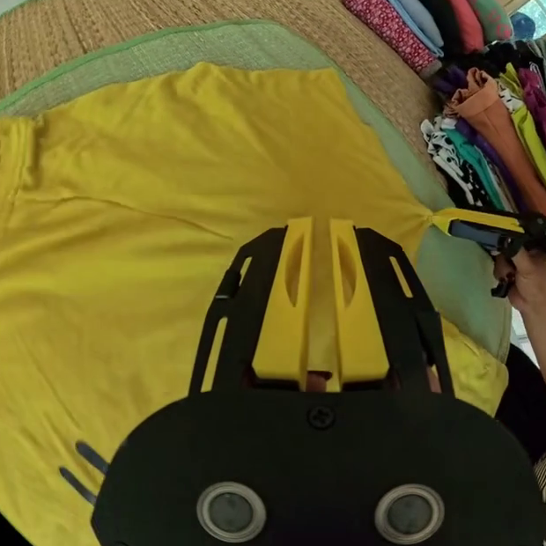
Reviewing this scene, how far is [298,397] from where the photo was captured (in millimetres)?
57

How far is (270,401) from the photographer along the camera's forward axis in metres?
0.057

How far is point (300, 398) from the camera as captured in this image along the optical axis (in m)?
0.057

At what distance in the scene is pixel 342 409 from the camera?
5.3 cm
